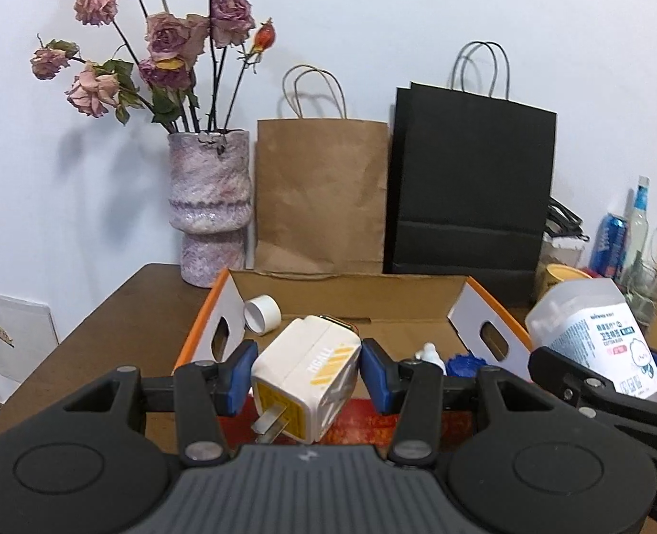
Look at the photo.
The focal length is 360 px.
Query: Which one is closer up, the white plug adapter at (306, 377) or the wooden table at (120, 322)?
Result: the white plug adapter
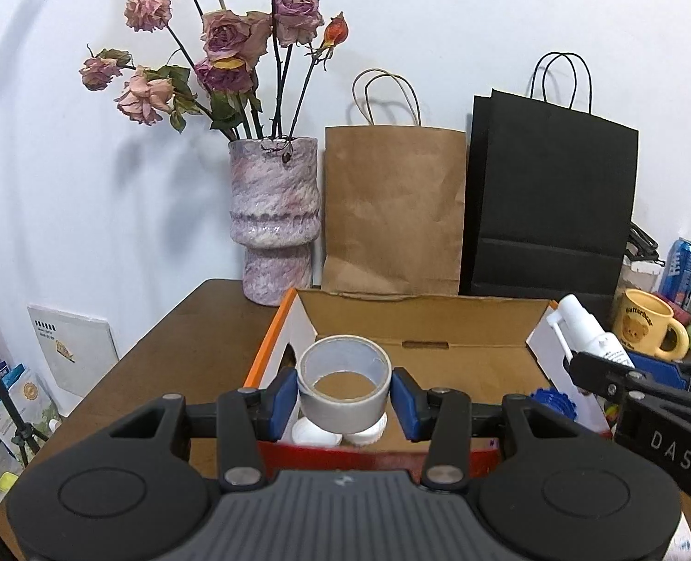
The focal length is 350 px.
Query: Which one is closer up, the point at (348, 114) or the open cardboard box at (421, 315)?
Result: the open cardboard box at (421, 315)
